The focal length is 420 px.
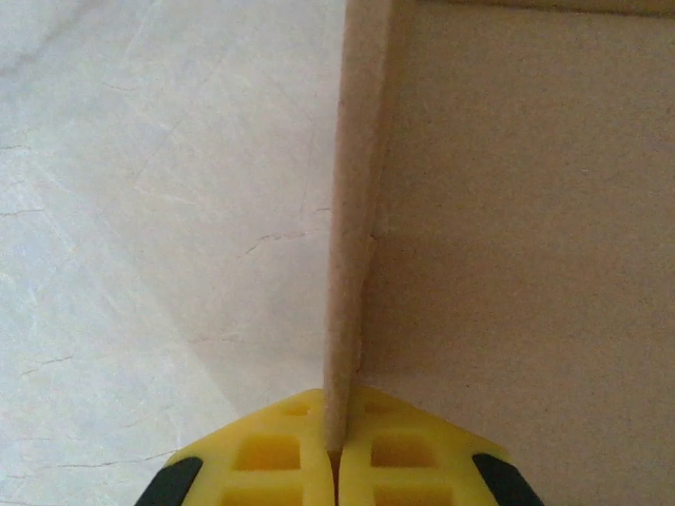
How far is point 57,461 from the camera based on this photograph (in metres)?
0.123

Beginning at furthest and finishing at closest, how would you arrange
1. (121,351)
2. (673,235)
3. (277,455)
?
(121,351)
(673,235)
(277,455)

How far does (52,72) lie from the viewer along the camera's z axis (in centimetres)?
9.7

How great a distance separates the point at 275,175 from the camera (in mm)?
98

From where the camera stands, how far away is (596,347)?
99 mm

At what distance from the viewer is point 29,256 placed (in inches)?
4.27

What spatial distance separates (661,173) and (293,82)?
0.273 ft

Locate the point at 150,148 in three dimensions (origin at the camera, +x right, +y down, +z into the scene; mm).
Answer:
(-44, -26, 99)

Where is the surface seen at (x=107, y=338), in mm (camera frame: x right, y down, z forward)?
(-61, 23, 112)

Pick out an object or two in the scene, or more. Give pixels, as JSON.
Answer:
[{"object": "box", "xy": [353, 210]}]

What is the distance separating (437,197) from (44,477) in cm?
14.1

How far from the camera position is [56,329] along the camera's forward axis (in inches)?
4.44

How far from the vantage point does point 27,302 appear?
0.112 meters

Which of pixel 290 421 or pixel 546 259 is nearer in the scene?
pixel 290 421

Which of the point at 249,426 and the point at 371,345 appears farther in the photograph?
the point at 371,345

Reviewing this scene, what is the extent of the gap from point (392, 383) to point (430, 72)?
7.4 centimetres

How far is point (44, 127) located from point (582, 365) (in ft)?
0.473

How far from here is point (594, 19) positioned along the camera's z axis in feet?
0.274
